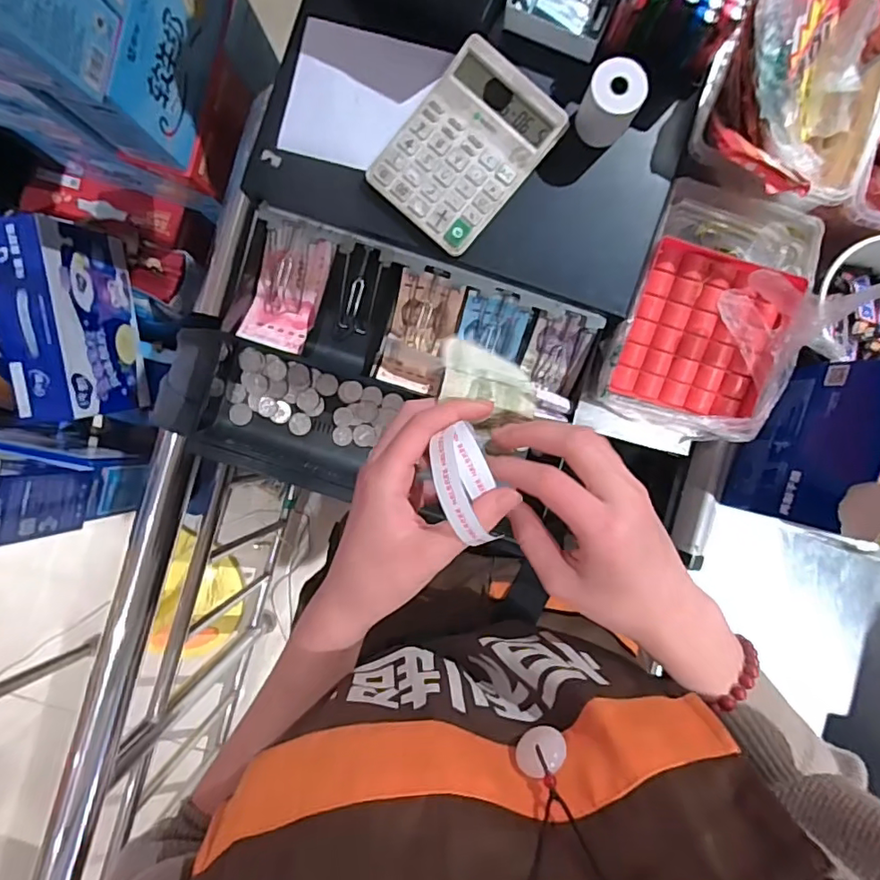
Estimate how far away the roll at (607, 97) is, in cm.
49.7
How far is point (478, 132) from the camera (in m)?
0.49
